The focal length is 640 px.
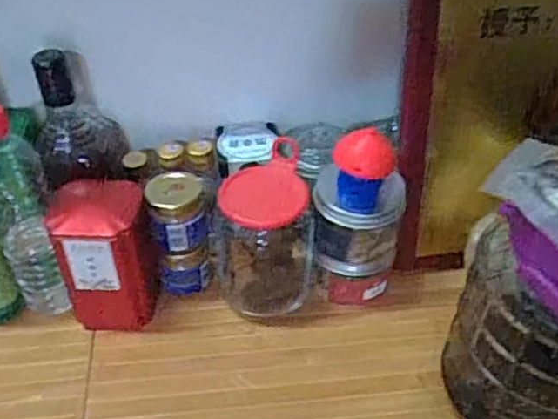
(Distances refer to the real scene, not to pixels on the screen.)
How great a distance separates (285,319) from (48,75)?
327mm

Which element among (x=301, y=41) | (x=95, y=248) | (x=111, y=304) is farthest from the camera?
(x=301, y=41)

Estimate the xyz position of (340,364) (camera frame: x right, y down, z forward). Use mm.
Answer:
(60, 150, 614)

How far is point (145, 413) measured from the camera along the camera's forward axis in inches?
22.57

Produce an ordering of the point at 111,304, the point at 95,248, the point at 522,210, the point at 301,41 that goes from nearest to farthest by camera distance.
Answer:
the point at 522,210, the point at 95,248, the point at 111,304, the point at 301,41

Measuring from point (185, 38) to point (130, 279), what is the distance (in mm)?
277

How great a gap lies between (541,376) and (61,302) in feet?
1.52

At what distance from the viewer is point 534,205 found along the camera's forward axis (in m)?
0.41

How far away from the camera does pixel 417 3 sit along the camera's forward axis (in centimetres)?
62.4

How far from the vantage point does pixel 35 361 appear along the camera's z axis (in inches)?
24.15

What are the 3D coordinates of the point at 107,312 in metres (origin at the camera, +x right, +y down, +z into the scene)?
(-0.171, 0.102, 0.627)

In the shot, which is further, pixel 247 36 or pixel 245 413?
pixel 247 36

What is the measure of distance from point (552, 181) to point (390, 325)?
0.28m

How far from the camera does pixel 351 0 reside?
2.023 ft

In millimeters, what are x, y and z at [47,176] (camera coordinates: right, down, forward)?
(-217, -31, 593)

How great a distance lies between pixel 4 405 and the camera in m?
0.58

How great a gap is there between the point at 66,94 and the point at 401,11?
0.34 m

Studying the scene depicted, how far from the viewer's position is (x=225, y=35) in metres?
0.70

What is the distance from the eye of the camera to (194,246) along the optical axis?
24.70 inches

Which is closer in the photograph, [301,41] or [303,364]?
[303,364]

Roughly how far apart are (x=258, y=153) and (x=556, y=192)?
317mm

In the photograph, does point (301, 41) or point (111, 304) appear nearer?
point (111, 304)

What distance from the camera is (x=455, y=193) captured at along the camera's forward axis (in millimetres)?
723
